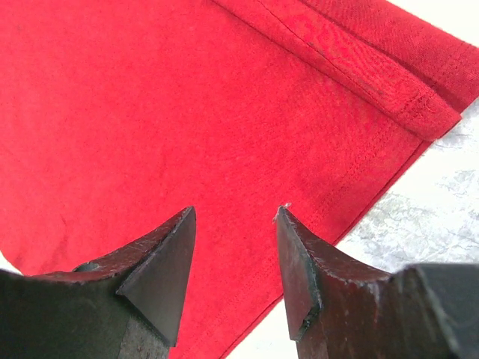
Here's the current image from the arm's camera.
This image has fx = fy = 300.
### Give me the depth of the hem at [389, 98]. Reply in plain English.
About 0.179 meters.

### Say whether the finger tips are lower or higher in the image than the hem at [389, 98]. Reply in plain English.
The finger tips are lower in the image.

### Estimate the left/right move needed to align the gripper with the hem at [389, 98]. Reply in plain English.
Roughly 0.093 meters to the right for the hem at [389, 98].

